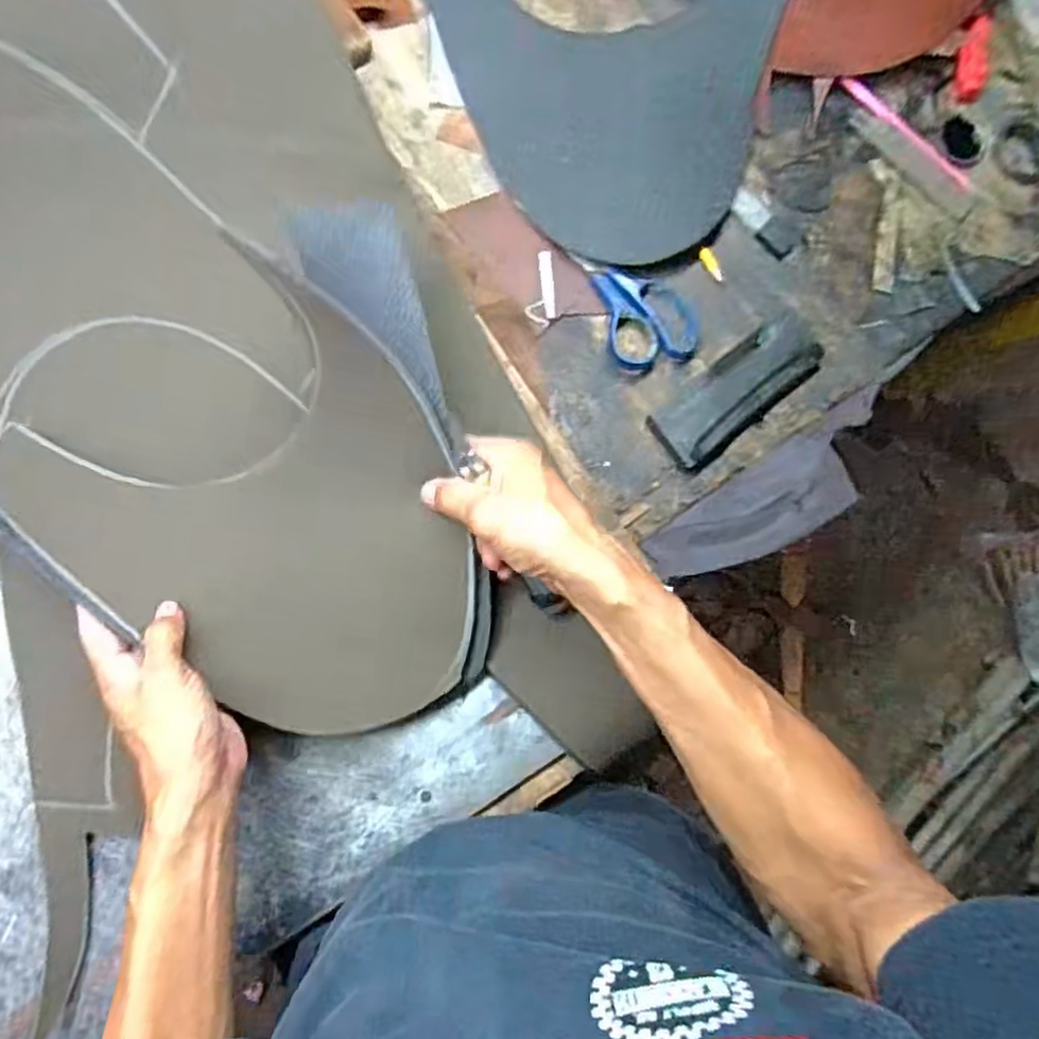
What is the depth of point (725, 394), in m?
0.546
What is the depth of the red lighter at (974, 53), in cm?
60.6
